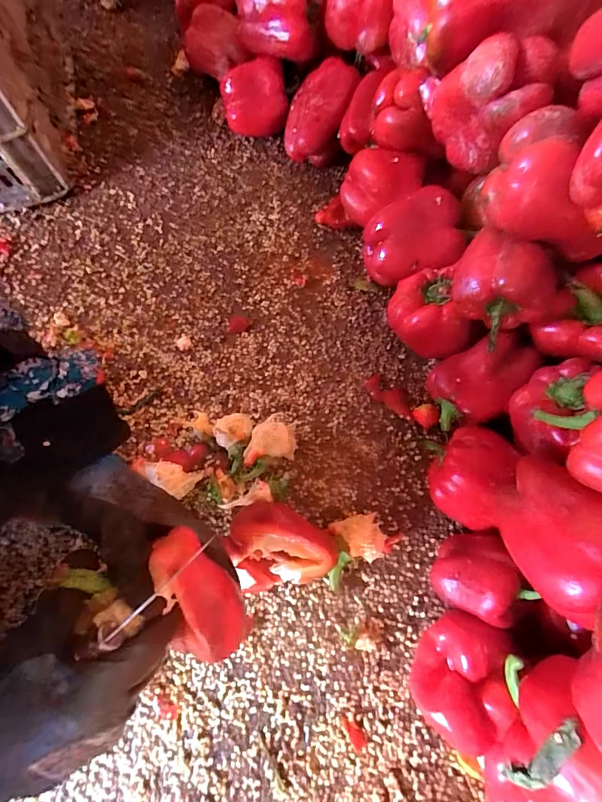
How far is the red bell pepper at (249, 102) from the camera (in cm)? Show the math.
Endpoints: (257, 57), (257, 138)
Physical size ~ 11.4 cm
Size in the image = 138 - 57 = 81 px
Focal length ~ 400 px
Distance from the camera = focal length * physical size / size in the image = 400 * 11.4 / 81 = 56.3 cm
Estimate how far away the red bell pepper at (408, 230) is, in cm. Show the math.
Endpoints: (362, 254), (461, 217)
Physical size ~ 12.3 cm
Size in the image = sqrt((461 - 362)**2 + (254 - 217)**2) = 106 px
Distance from the camera = focal length * physical size / size in the image = 400 * 12.3 / 106 = 46.4 cm
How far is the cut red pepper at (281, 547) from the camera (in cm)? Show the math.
Endpoints: (229, 524), (338, 559)
Physical size ~ 11.0 cm
Size in the image = sqrt((338 - 229)**2 + (559 - 524)**2) = 114 px
Distance from the camera = focal length * physical size / size in the image = 400 * 11.0 / 114 = 38.6 cm
